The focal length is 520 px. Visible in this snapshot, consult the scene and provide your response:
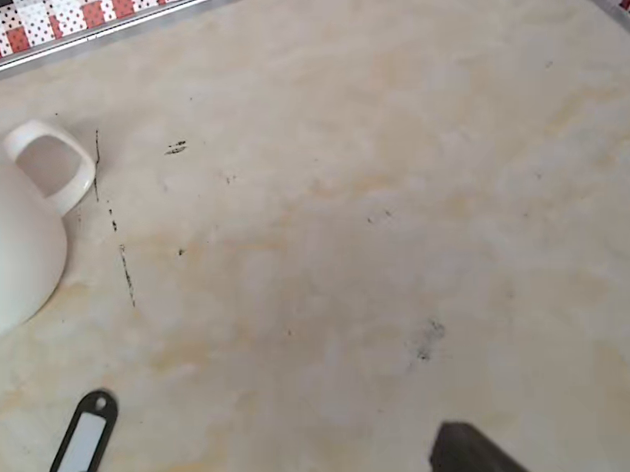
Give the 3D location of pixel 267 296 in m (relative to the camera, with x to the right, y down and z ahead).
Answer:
(-0.029, 0.030, 0.290)

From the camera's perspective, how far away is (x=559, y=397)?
266 millimetres

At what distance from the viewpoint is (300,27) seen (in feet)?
1.331

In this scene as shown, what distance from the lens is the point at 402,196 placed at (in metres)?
0.321

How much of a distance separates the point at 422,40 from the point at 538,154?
4.49 inches

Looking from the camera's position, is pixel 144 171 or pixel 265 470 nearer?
pixel 265 470

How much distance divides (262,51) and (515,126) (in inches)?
6.99

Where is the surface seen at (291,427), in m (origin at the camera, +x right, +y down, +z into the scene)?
(-0.014, 0.082, 0.256)

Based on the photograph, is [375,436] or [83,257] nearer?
[375,436]

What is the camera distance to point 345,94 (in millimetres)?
365

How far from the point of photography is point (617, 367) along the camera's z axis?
272 mm

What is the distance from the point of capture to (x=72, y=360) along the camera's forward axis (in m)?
0.270

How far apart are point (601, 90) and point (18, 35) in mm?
468

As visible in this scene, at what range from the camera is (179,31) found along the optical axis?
0.412 meters

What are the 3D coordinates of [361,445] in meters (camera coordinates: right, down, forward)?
(0.016, 0.086, 0.253)

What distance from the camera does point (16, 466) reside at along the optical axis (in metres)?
0.242

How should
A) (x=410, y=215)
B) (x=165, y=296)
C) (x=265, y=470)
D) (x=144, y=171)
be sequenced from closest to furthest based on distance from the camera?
(x=265, y=470) → (x=165, y=296) → (x=410, y=215) → (x=144, y=171)

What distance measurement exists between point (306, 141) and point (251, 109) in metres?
0.049

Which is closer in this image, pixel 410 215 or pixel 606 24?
pixel 410 215

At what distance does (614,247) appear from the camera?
0.303 metres

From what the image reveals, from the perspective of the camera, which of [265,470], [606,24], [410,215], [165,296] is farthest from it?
[606,24]

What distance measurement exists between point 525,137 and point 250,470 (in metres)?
0.234

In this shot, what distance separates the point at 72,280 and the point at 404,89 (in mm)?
246
